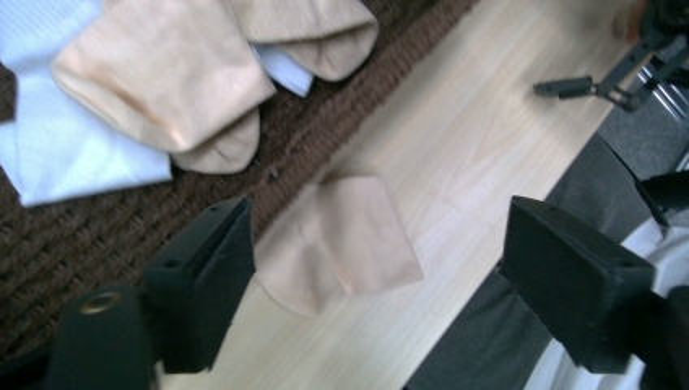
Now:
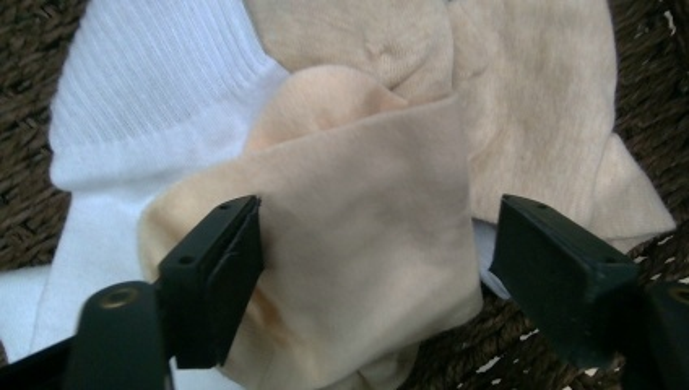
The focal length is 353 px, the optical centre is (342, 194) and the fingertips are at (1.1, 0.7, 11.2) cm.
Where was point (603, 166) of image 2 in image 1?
out of view
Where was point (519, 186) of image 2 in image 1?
[275, 16]
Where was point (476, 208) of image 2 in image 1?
[255, 35]
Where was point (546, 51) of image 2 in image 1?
out of view
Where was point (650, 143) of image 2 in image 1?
out of view
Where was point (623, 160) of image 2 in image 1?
out of view
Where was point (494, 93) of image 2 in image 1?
out of view
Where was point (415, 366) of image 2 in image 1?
[259, 149]
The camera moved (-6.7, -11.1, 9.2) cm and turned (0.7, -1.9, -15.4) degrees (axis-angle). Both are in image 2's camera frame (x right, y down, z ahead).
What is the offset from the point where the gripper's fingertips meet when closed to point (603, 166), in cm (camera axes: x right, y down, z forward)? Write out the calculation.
In image 1: out of view, so can't triangulate
Depth by eye ≈ 12.4 cm
Right of the camera = (x − centre x) × depth ÷ focal length = (603 − 342) × 12.4 ÷ 353 = 9.2 cm
Down from the camera = (y − centre y) × depth ÷ focal length = (166 − 194) × 12.4 ÷ 353 = -1.0 cm
Offset = (right, down, depth) − fingertips = (9.2, -1.0, 12.4) − (1.1, 0.7, 11.2) = (8.1, -1.7, 1.2) cm
Between the fingers? no
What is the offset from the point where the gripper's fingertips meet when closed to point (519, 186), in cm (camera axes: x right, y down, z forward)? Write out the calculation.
In image 1: (275, 16)
Lens distortion: small
Without the rotation = (275, 16) rotated by (-0.7, 1.9, 15.4) degrees = (336, 12)
Parallax in x = 336 − 519 = -183 px
Pixels from centre = 336 − 342 = -6 px
Depth = (focal length × move right − pixels from centre × move ahead) ÷ parallax = (353 × (-6.7) − (-6) × 9.2) ÷ (-183) = (-2365.1 − (-55.2)) ÷ (-183) = -2309.9 ÷ (-183) = 12.6 cm
Right of the camera = (x − centre x) × depth ÷ focal length = (519 − 342) × 12.6 ÷ 353 = 6.3 cm
Down from the camera = (y − centre y) × depth ÷ focal length = (186 − 194) × 12.6 ÷ 353 = -0.3 cm
Offset = (right, down, depth) − fingertips = (6.3, -0.3, 12.6) − (1.1, 0.7, 11.2) = (5.2, -1.0, 1.4) cm
Between the fingers? no
